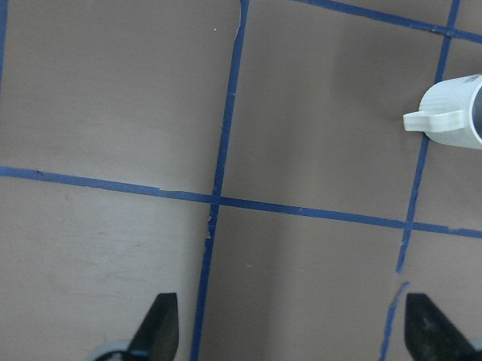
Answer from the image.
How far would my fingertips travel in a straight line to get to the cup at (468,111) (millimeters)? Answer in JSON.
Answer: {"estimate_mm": 290}
